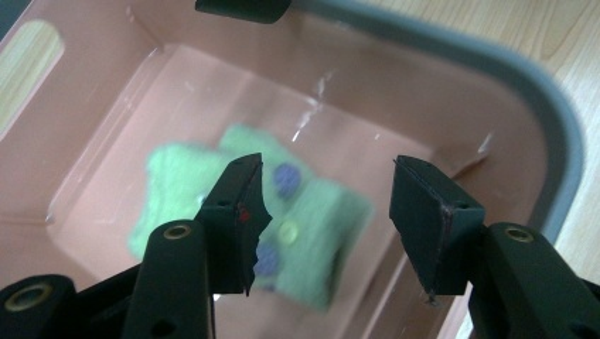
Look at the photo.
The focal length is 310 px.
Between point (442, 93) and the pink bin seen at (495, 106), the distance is 22 mm.
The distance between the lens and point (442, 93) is 128 mm.
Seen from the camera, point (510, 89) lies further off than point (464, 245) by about 27 mm.
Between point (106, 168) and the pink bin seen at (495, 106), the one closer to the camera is the pink bin seen at (495, 106).
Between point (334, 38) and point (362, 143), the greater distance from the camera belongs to point (362, 143).
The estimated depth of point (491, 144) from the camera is 127 mm.
